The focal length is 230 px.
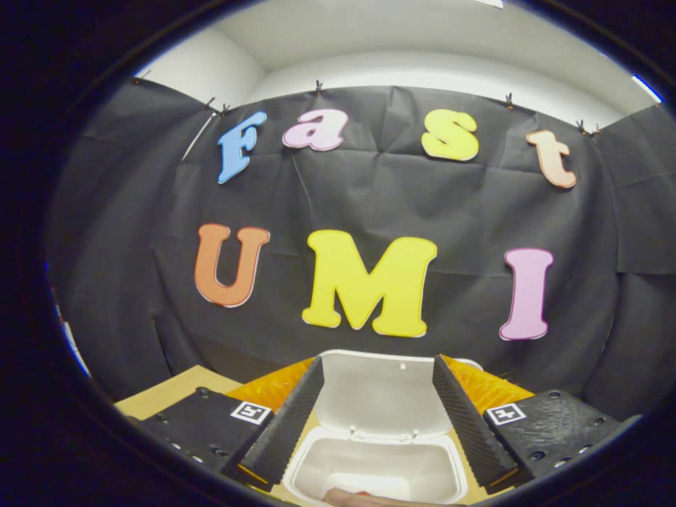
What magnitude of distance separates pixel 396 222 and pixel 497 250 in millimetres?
299

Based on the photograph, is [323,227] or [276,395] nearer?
[276,395]

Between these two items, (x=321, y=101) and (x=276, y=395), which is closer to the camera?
(x=276, y=395)

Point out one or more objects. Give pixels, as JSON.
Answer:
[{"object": "bin", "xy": [377, 473]}]

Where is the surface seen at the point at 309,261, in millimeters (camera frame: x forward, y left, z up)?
(641, 82, -26)

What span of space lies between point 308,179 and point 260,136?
0.35m

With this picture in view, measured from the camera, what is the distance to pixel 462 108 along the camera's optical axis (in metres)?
0.56

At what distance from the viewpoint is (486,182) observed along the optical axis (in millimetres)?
535

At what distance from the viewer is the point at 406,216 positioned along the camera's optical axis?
59.0 cm

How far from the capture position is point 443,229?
0.56 meters

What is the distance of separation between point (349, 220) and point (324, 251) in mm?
119

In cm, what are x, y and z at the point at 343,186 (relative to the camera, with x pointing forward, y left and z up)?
(63.6, -1.2, 22.0)

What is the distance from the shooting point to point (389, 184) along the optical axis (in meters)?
0.61

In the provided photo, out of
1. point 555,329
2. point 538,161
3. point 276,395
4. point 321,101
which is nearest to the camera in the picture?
point 276,395

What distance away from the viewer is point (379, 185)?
2.024 ft

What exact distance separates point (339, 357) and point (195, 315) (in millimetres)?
754

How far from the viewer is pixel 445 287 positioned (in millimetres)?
539

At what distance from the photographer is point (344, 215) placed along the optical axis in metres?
0.63
